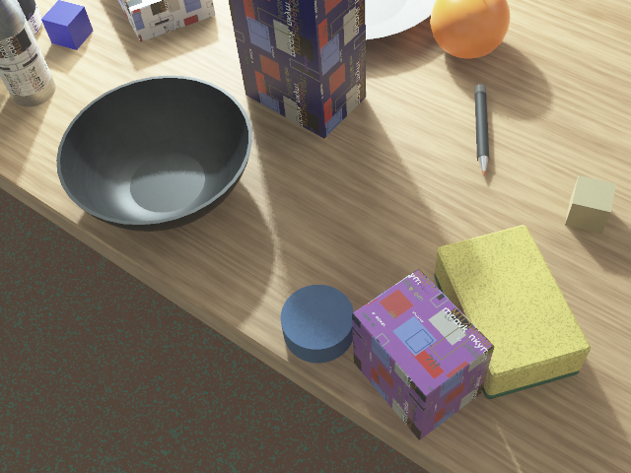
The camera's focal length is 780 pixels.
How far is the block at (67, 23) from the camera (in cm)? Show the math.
Physical size ≈ 5.1 cm
Edge pixels: (51, 43), (83, 6)
Size in the image = √((83 − 51)² + (43 − 6)²) = 49 px
Depth = focal length × physical size / size in the image = 780 × 5.1 / 49 = 81.2 cm
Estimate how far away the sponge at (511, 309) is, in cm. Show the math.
Physical size ≈ 11.6 cm
Edge pixels: (480, 237), (543, 384)
Size in the image = √((543 − 480)² + (384 − 237)²) = 160 px
Depth = focal length × physical size / size in the image = 780 × 11.6 / 160 = 56.5 cm
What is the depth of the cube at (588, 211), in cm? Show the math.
Physical size ≈ 4.0 cm
Edge pixels: (585, 229), (596, 179)
Size in the image = √((596 − 585)² + (229 − 179)²) = 51 px
Depth = focal length × physical size / size in the image = 780 × 4.0 / 51 = 61.2 cm
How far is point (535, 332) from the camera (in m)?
0.54
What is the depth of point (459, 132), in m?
0.71
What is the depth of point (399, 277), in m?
0.62
